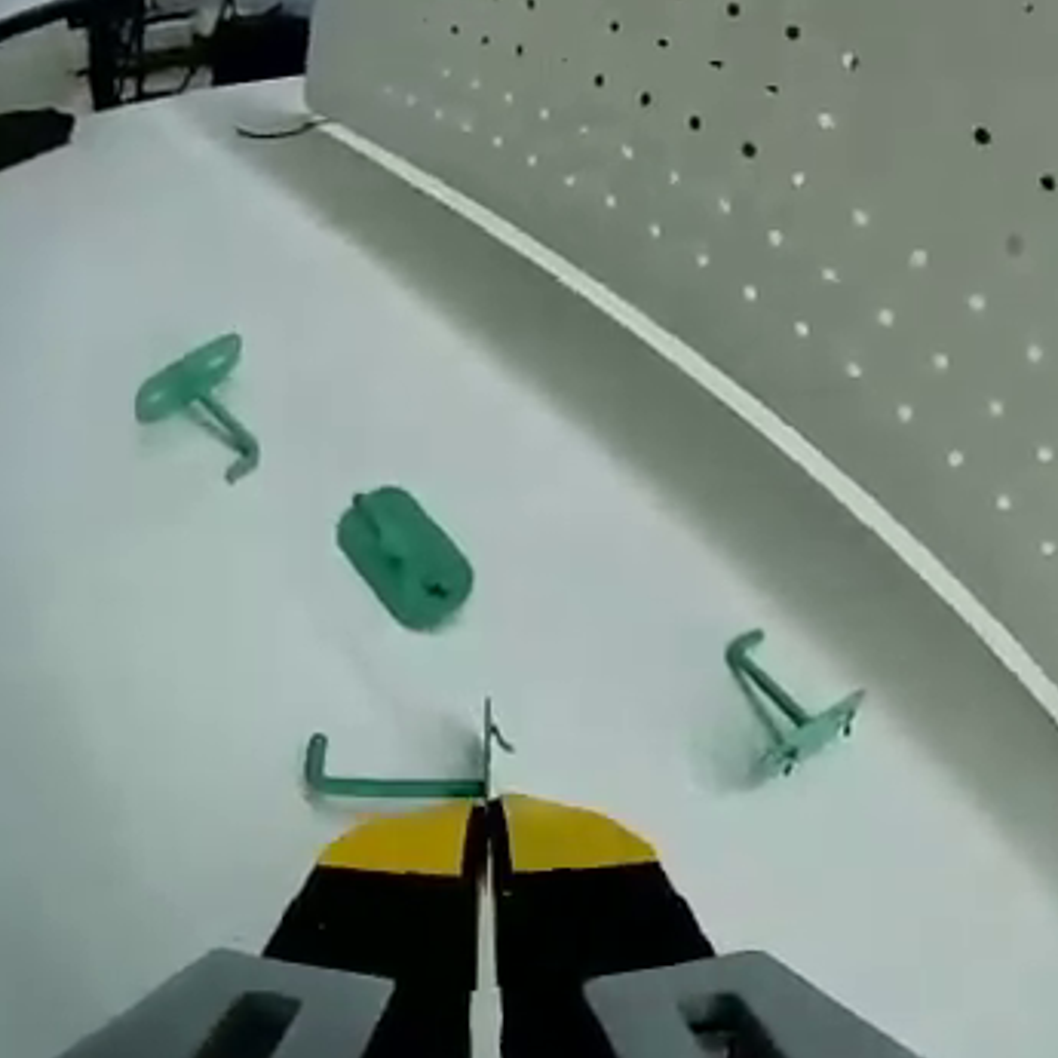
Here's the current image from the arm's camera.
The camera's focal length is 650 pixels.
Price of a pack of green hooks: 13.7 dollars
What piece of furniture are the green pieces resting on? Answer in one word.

Table

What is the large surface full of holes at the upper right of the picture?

A pegboard

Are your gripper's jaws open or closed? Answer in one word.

Closed

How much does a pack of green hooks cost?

A pack of green hooks costs 13.7 dollars.

